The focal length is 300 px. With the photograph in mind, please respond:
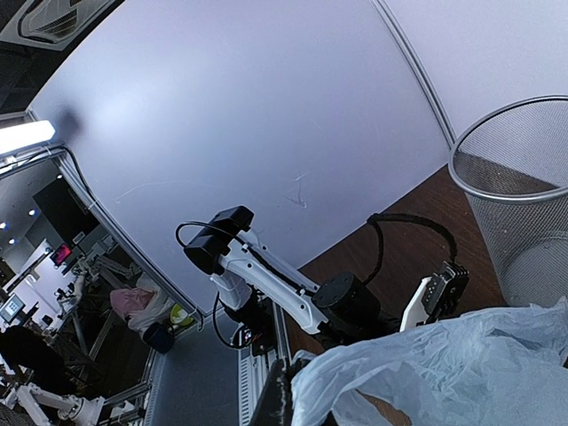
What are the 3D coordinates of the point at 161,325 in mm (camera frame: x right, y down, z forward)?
(-440, 395, 928)

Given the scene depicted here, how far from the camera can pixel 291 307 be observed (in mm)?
400

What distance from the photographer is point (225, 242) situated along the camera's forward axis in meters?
0.415

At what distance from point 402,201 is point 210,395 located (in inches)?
29.22

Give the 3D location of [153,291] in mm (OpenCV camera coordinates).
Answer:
(-514, 307, 1040)

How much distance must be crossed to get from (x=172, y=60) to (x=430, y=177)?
2.634 feet

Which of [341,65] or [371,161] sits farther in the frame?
[371,161]

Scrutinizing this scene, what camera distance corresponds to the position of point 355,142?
0.836 meters

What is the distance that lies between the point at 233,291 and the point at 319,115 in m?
0.511

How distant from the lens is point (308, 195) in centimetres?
87.2

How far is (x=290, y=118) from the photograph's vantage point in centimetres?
79.0

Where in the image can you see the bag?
[444,373]

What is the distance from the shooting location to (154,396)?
29.15 inches

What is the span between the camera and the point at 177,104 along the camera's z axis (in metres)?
0.732

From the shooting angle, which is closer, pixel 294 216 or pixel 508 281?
pixel 508 281

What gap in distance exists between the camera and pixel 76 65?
0.640 metres

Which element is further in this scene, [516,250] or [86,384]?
[86,384]

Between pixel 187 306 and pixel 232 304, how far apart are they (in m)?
0.387

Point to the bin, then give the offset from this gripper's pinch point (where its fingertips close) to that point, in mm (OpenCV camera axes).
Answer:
(524, 205), offset (222, -60, 133)
